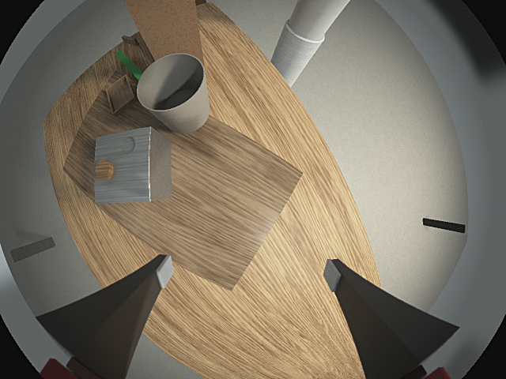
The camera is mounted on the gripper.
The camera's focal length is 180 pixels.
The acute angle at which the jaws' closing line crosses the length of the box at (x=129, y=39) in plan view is 30°.
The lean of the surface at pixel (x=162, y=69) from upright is 1°.
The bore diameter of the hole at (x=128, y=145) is 0.020 meters.
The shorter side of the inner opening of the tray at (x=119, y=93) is 0.044 meters.
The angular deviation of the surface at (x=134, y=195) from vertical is 90°.
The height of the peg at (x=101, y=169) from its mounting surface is 0.009 meters.
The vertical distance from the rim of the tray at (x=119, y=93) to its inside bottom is 0.011 meters.
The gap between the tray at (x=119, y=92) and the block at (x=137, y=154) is 0.066 meters.
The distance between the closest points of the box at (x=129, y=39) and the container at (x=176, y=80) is 0.185 meters.
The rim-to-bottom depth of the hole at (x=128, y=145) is 0.004 meters.
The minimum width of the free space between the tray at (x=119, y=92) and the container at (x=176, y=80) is 0.060 meters.
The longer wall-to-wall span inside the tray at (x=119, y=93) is 0.061 meters.
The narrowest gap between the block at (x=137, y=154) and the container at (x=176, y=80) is 0.014 meters.
